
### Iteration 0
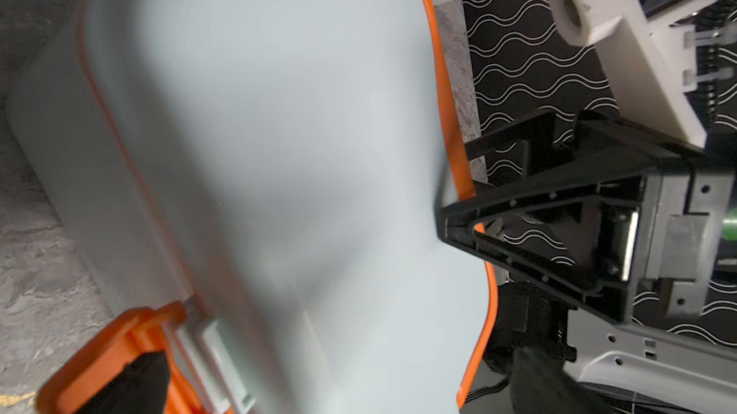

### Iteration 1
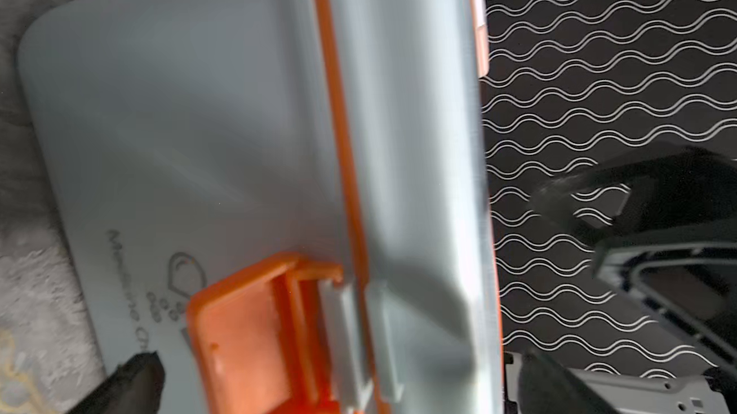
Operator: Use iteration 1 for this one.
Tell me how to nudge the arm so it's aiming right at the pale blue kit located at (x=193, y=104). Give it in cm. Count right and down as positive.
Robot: [-4.3, -5.3]
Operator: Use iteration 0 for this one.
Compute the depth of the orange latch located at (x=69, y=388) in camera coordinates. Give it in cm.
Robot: 8.8
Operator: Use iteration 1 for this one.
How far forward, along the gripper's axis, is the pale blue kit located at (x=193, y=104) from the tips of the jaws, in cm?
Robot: 4.0
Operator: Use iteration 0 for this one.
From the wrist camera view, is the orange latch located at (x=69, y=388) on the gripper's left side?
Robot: Yes
